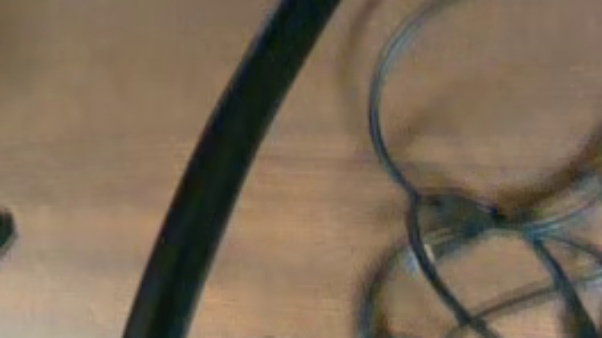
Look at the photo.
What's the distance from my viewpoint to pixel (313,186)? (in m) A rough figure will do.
The distance from the camera to pixel (313,186) is 0.47 meters.
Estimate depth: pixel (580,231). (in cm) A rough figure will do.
Seen from the camera, pixel (580,231) lies at a depth of 43 centimeters.
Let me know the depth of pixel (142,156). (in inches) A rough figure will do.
The estimated depth of pixel (142,156) from the camera is 20 inches.
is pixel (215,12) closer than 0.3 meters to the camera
No.
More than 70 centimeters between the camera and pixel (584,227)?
No.
